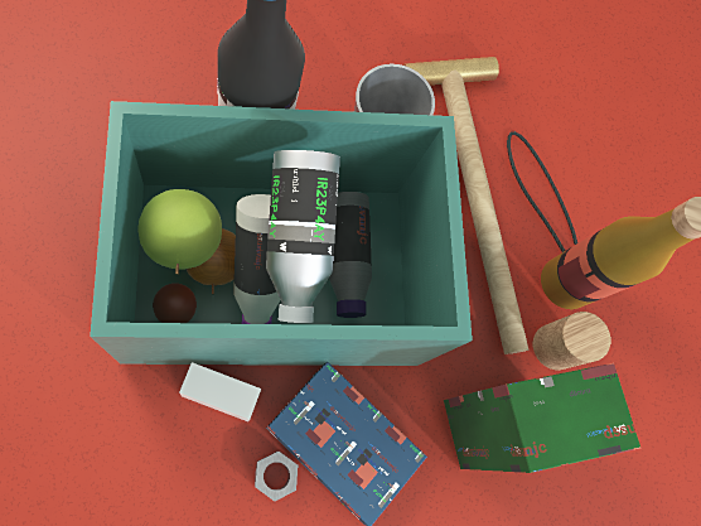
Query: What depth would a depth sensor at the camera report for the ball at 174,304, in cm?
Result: 66.8 cm
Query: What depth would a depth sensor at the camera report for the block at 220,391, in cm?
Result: 65.5 cm
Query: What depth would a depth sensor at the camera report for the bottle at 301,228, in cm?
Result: 57.7 cm
